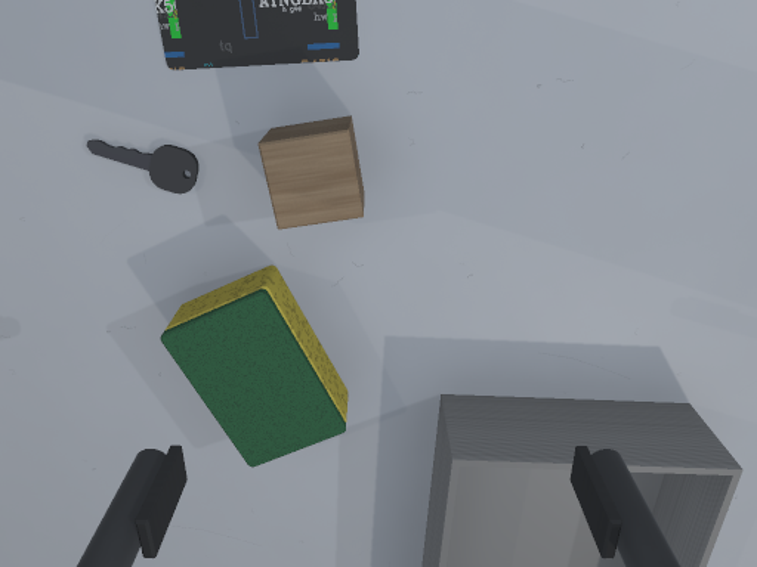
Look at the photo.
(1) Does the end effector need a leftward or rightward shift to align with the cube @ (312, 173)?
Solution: left
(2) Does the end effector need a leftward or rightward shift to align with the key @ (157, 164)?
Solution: left
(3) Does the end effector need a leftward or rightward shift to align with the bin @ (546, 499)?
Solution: right
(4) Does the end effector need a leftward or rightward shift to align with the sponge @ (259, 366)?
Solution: left
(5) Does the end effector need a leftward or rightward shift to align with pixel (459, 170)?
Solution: right
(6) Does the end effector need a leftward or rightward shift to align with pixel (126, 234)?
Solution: left
